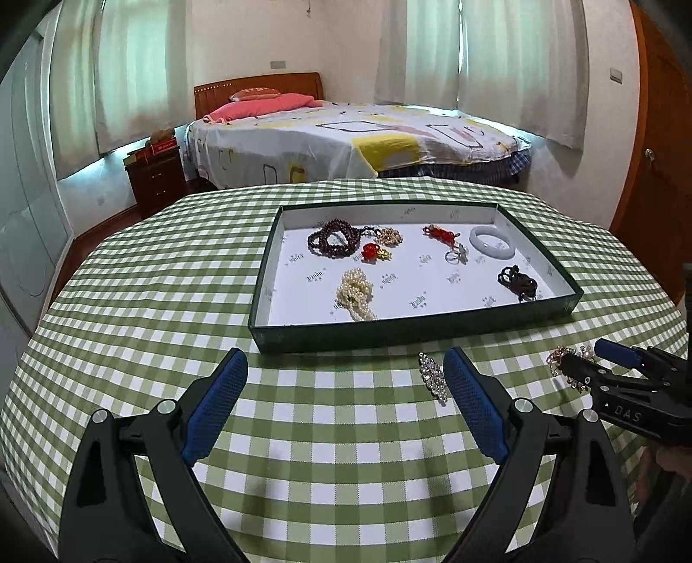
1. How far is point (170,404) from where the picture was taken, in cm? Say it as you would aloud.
Seven centimetres
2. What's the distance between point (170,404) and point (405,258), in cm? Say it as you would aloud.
Twenty-seven centimetres
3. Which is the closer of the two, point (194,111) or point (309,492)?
Point (309,492)
